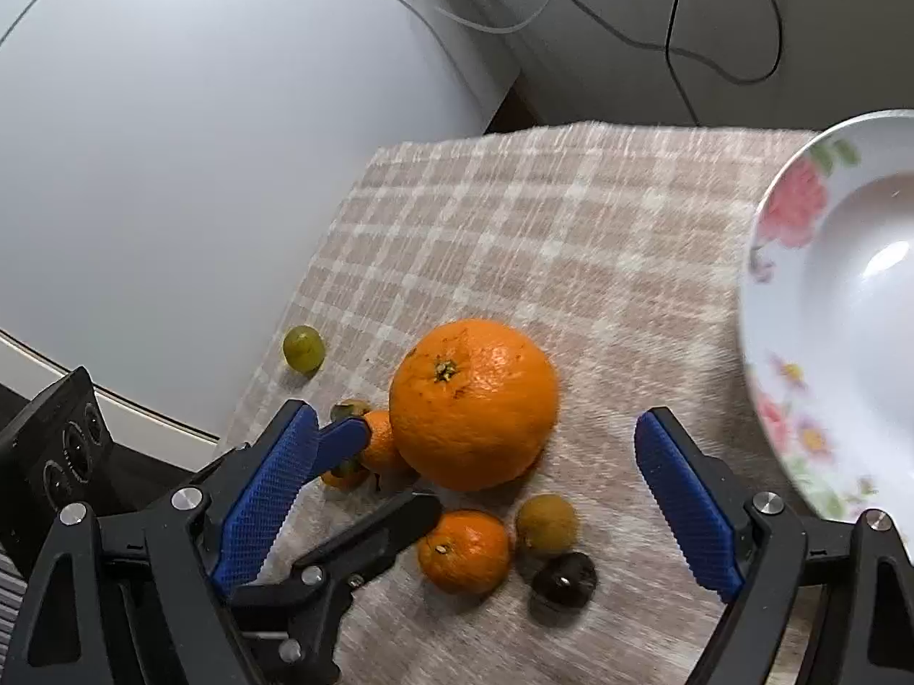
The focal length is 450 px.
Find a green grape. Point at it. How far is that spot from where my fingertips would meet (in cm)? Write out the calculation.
Where the fingertips would meet: pixel (475, 411), depth ≈ 12.9 cm
Green grape: pixel (302, 345), depth ≈ 30.9 cm
Forward = object depth − fingertip depth = 30.9 − 12.9 = 18.0 cm
Right of the fingertips ≈ -12.5 cm
Down from the fingertips ≈ 0.5 cm
Straight-line distance = √(forward² + right² + down²) = √(18.0² + (-12.5)² + 0.5²) = 21.9 cm
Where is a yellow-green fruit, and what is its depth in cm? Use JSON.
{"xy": [547, 518], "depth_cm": 15.2}
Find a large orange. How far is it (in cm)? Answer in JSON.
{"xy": [475, 391], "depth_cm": 16.3}
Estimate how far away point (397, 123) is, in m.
0.484
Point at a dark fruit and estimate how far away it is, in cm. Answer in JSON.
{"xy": [567, 580], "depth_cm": 13.6}
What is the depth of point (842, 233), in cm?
13.6
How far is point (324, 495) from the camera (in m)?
0.248
